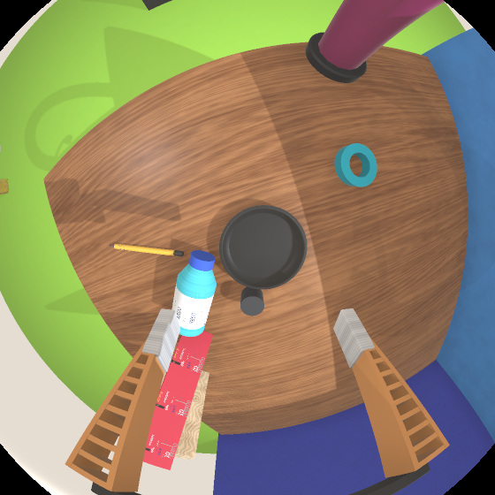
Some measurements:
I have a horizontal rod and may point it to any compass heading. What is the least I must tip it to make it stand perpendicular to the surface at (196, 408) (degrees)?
0°
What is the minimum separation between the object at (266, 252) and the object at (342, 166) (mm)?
82 millimetres
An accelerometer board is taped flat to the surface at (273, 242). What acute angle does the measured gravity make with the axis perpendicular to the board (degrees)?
0°
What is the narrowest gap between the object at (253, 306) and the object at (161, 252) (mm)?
96 millimetres
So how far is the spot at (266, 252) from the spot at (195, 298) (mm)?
106 millimetres
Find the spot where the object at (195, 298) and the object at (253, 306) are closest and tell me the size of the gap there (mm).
37 millimetres
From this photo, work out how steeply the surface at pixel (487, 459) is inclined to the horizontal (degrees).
90°
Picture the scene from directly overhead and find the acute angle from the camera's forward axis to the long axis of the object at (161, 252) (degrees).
84°
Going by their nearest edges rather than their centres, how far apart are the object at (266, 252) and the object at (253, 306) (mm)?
5 millimetres
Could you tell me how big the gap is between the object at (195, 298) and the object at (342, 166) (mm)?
188 millimetres
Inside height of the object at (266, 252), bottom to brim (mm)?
14 millimetres
